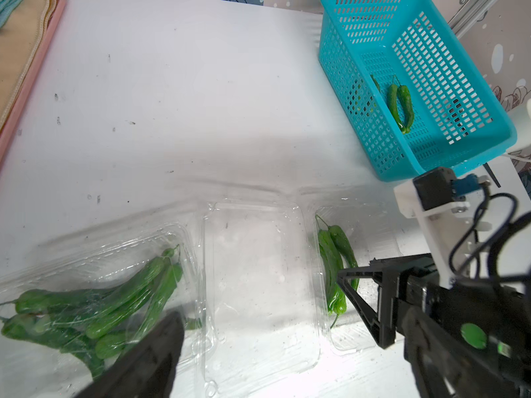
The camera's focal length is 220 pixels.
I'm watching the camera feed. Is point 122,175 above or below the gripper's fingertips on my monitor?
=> Above
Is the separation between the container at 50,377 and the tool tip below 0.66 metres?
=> Yes
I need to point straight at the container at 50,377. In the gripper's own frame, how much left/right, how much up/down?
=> 0.237 metres to the left and 0.164 metres down
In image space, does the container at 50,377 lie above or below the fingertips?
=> Below
